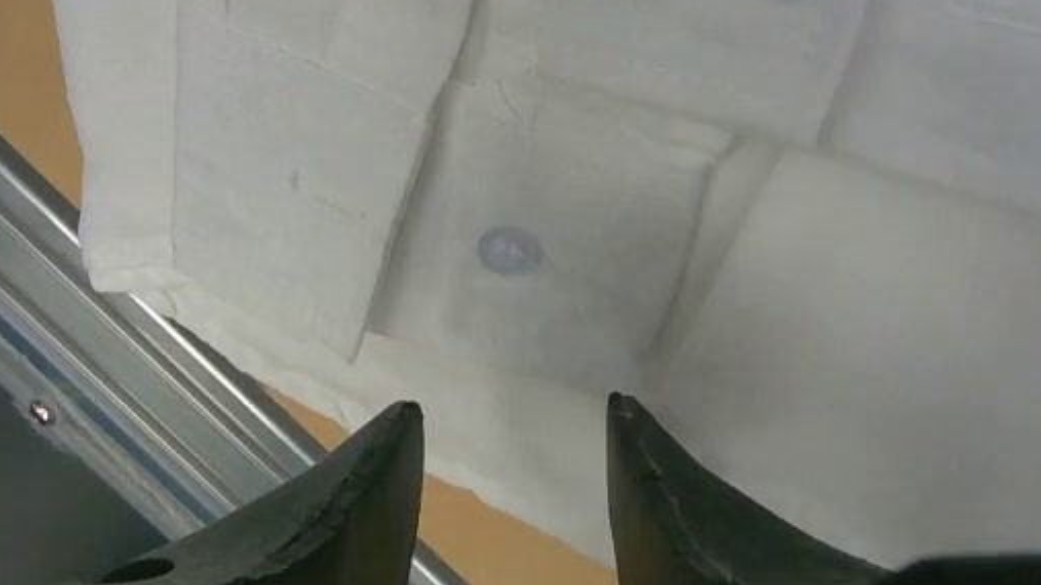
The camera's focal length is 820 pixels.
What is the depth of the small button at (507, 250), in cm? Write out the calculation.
True size ≈ 1.3 cm
Endpoints: (479, 250), (541, 250)
Size in the image = 541 - 479 = 62 px
Distance from the camera = focal length · true size / size in the image = 820 · 1.3 / 62 = 17.2 cm
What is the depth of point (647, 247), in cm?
15.3
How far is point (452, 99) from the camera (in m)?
0.15
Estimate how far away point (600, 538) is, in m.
0.20
